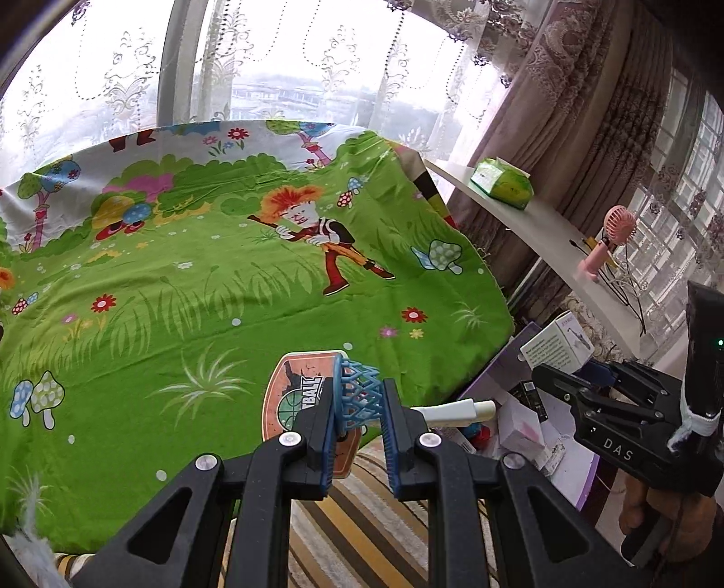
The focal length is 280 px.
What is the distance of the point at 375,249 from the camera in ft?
1.408

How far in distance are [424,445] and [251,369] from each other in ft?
0.701

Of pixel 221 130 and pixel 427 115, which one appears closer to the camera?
pixel 221 130

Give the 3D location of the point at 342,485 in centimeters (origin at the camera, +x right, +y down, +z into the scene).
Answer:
(-1.0, 11.9, 16.6)

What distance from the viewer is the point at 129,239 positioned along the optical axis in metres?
0.321

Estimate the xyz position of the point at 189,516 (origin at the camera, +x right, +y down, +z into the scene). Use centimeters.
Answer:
(-4.0, 4.8, 4.3)

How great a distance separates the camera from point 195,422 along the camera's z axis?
0.654 ft

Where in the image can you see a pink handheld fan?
(609, 244)

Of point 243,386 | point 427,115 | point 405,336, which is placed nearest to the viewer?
point 243,386

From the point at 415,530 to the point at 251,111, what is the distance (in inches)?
28.53

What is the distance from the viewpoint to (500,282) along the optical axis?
127.5 cm

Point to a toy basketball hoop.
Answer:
(355, 398)

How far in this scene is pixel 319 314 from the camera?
0.318 metres

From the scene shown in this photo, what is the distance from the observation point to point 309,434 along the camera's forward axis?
0.268 feet

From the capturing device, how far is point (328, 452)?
76 mm

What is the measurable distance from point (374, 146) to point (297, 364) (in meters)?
0.484

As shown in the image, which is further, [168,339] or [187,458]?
[168,339]

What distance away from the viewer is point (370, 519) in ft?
0.443

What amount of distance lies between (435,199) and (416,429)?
16.82 inches
